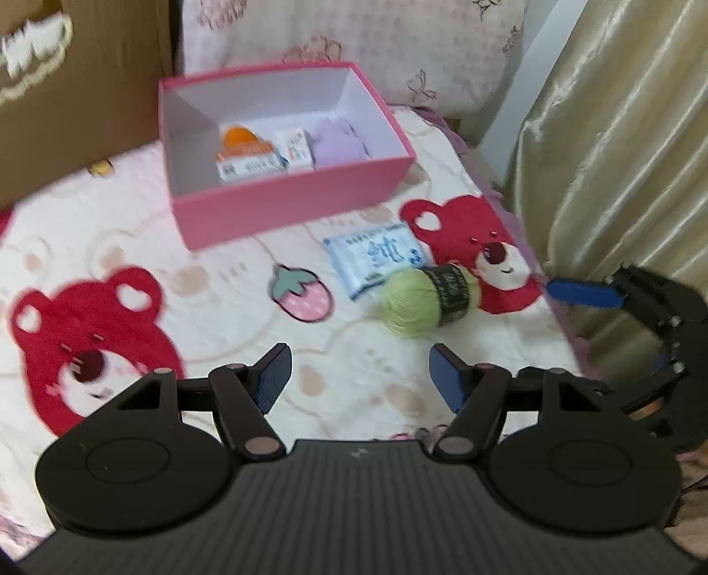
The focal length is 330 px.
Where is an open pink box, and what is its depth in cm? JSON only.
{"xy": [283, 208], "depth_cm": 36.7}
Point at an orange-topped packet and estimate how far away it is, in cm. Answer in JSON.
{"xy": [246, 155], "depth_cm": 39.6}
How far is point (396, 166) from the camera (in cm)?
37.9
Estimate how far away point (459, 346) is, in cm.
41.0
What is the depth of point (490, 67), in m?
0.53
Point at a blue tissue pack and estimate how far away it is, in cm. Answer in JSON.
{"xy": [376, 257], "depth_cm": 41.4}
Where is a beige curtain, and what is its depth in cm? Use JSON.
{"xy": [620, 155], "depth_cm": 53.8}
